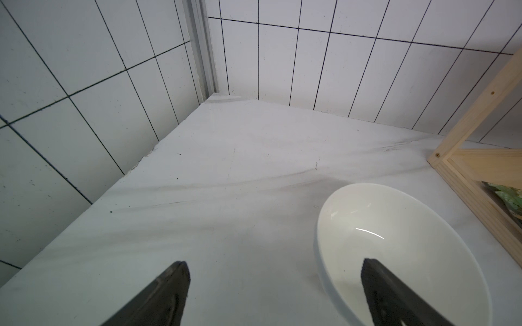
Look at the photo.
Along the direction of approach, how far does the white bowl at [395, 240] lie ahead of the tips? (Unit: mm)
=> Around 63 millimeters.
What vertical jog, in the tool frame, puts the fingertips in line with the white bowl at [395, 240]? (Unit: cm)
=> Down: 5.2 centimeters.
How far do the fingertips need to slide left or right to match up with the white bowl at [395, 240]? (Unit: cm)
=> Right: 12.0 centimeters.
